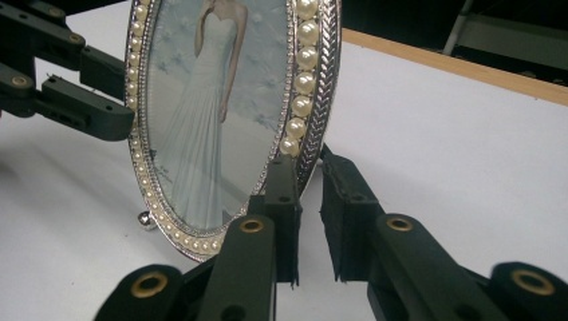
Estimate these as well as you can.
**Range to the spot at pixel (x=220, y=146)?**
13.6 cm

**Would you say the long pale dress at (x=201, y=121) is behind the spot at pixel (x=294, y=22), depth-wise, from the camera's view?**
yes

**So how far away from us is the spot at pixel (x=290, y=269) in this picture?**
7.7 cm

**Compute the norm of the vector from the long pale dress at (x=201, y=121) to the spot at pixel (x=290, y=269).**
9.1 cm

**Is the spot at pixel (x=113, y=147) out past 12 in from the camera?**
no

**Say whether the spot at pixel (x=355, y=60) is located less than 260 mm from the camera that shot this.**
no

